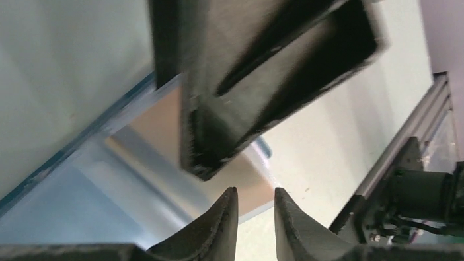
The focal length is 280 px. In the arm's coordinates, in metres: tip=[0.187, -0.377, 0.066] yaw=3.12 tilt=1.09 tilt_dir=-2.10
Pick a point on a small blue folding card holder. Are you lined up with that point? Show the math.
Small blue folding card holder: pixel (63, 211)
Where the gripper would land if lowered straight down: (198, 186)
Offset right in the picture ≈ -0.079 m
Offset up in the picture ≈ -0.006 m
Picture right, in the arm's axes = (cos(yaw), sin(yaw)) = (cos(3.12), sin(3.12)) = (-1.000, 0.022)
Picture up, in the arm's axes = (-sin(yaw), cos(yaw)) = (-0.022, -1.000)
Move = offset right * picture right + offset up * picture up = -0.079 * (-1.000, 0.022) + (-0.006) * (-0.022, -1.000) = (0.079, 0.004) m
Target = tip + move = (0.187, -0.377) + (0.079, 0.004) = (0.266, -0.373) m
Distance to move = sqrt(0.079^2 + 0.004^2) = 0.079 m
Lined up (within 0.02 m)? 0.079 >= 0.02, so no
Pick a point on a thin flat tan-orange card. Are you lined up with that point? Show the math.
Thin flat tan-orange card: pixel (154, 127)
Where the gripper would land if lowered straight down: (198, 186)
Offset right in the picture ≈ -0.037 m
Offset up in the picture ≈ 0.036 m
Picture right, in the arm's axes = (cos(yaw), sin(yaw)) = (cos(3.12), sin(3.12)) = (-1.000, 0.022)
Picture up, in the arm's axes = (-sin(yaw), cos(yaw)) = (-0.022, -1.000)
Move = offset right * picture right + offset up * picture up = -0.037 * (-1.000, 0.022) + 0.036 * (-0.022, -1.000) = (0.036, -0.037) m
Target = tip + move = (0.187, -0.377) + (0.036, -0.037) = (0.223, -0.414) m
Distance to move = sqrt(0.036^2 + (-0.037)^2) = 0.052 m
Lined up (within 0.02 m)? 0.052 >= 0.02, so no
